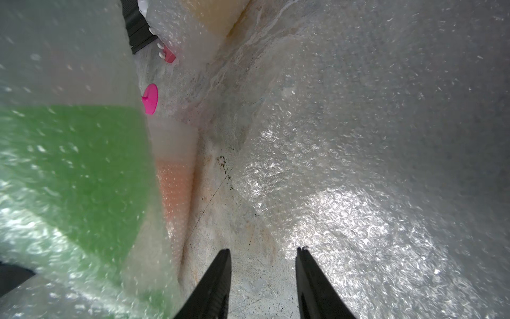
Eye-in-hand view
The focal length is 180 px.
> The gripper needs to line up with the bubble wrap sheet located at (x=370, y=173); what side-to-side move does that take?
103 mm to the right
> By how much should the gripper move forward to bring its tips level with the bubble wrap sheet located at (x=370, y=173)?
81 mm
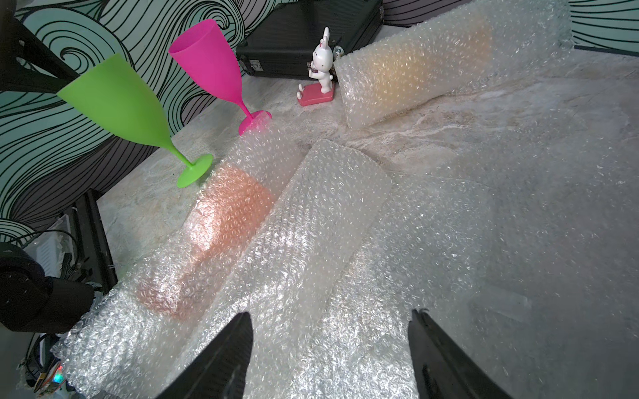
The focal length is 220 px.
> The gripper needs to line up with the bubble wrap located at (x=491, y=39); what side-to-side move does that take?
225 mm to the right
> By how much should the gripper move forward to bring its tips level with the bubble wrap located at (x=491, y=39)?
304 mm
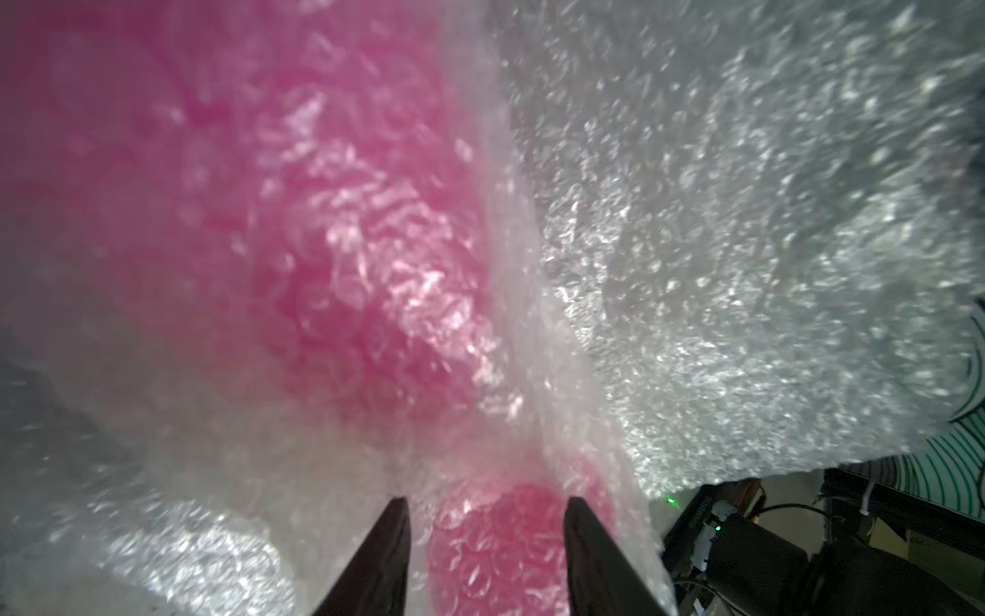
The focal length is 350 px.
> The gripper needs to line up with the bubble wrap located at (x=747, y=146); what side-to-side move does that take?
75 mm to the right
> By how much should the gripper move forward to bring its tips level with the bubble wrap located at (x=747, y=146)?
46 mm
